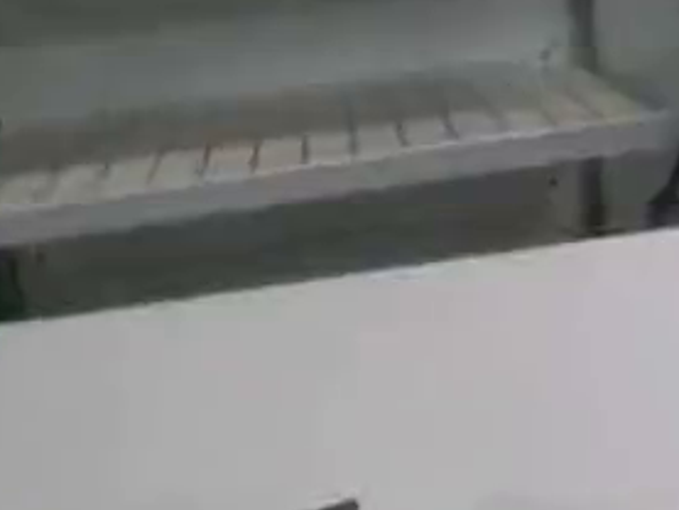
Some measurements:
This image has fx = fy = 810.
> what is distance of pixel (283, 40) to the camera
1198 millimeters
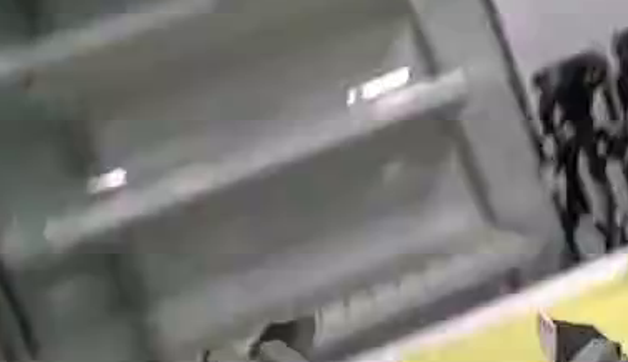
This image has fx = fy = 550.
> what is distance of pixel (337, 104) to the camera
1180 millimeters
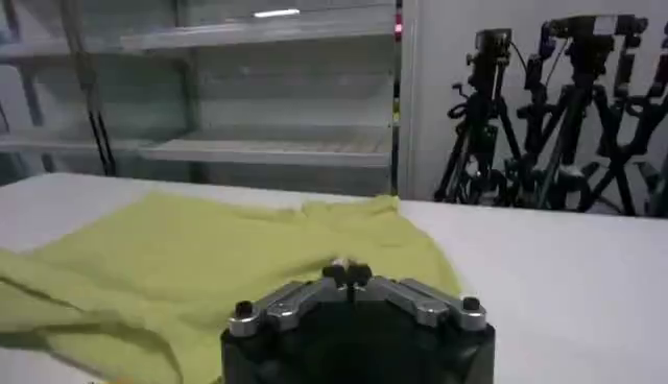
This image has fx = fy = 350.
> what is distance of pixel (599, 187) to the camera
1120 millimeters
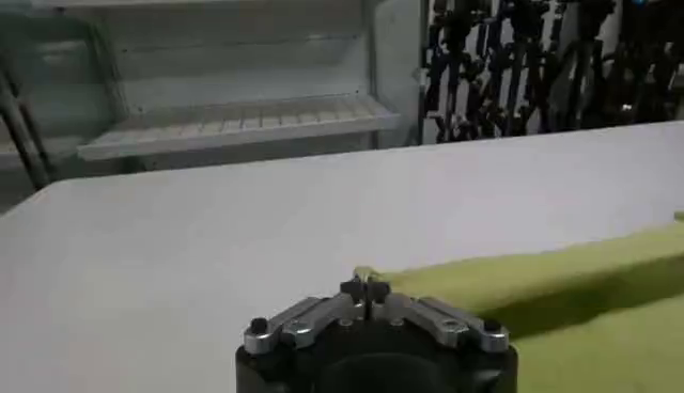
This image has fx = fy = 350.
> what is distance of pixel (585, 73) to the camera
1245 millimeters
